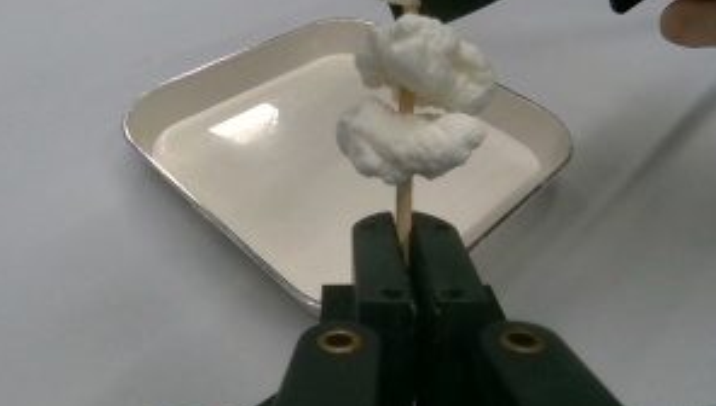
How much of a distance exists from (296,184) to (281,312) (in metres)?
0.061

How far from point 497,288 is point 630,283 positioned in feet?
0.171

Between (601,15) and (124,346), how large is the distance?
359 mm

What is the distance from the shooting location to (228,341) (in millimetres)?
165

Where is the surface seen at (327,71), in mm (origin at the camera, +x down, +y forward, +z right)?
(-70, 282, -16)

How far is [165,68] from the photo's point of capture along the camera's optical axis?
0.902 feet

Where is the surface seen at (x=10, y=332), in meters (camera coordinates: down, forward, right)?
(0.041, 0.161, -0.110)

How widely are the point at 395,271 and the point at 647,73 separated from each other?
0.958 ft

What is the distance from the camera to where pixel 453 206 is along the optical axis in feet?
0.709

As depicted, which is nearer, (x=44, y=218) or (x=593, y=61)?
(x=44, y=218)

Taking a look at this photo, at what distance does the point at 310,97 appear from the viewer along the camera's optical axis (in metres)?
0.262

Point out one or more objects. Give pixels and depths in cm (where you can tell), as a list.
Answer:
- shallow white tray [197, 107]: 24.3 cm
- thin wooden skewer [405, 196]

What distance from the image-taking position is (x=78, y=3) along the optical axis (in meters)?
0.318

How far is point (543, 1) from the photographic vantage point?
0.374 metres

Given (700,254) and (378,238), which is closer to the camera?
(378,238)

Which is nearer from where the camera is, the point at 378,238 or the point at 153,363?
the point at 378,238

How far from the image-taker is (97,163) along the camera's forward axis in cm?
22.0

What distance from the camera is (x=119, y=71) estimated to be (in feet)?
0.887
